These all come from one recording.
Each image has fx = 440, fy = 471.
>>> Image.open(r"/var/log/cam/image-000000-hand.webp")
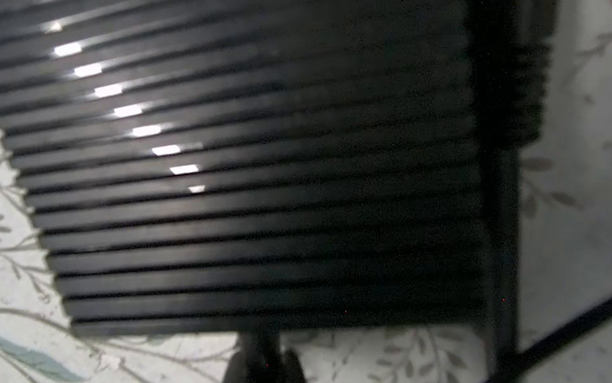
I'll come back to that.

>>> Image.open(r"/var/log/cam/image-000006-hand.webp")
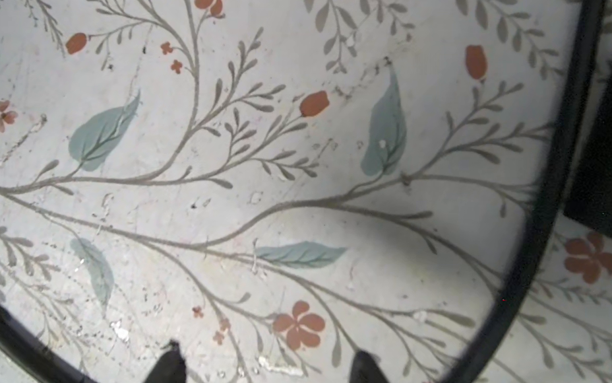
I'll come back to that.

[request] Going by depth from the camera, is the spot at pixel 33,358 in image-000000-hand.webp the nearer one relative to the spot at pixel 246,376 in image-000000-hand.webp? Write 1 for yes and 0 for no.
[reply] 0
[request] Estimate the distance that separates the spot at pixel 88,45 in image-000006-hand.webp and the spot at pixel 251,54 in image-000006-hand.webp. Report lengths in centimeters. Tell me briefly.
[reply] Somewhere around 5.8 cm.
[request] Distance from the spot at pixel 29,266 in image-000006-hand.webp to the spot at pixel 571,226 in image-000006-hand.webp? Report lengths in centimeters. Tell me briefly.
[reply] Just about 18.0 cm.
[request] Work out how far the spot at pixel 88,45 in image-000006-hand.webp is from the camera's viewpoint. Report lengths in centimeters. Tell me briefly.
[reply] Its depth is about 14.3 cm.
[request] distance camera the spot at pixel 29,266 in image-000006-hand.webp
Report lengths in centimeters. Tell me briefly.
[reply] About 15.8 cm from the camera.
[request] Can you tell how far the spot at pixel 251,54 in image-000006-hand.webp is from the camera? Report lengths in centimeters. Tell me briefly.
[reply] Approximately 14.0 cm.
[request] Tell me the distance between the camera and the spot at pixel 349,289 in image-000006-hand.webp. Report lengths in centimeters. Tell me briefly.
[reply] 15.2 cm from the camera.
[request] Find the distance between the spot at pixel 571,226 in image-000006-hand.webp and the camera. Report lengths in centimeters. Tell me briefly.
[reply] Maybe 14.3 cm.
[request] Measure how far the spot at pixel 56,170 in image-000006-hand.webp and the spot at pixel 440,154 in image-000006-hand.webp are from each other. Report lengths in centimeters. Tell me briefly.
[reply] It's about 13.0 cm.
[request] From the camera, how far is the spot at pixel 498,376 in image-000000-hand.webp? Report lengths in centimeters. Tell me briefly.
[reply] Estimated at 10.2 cm.
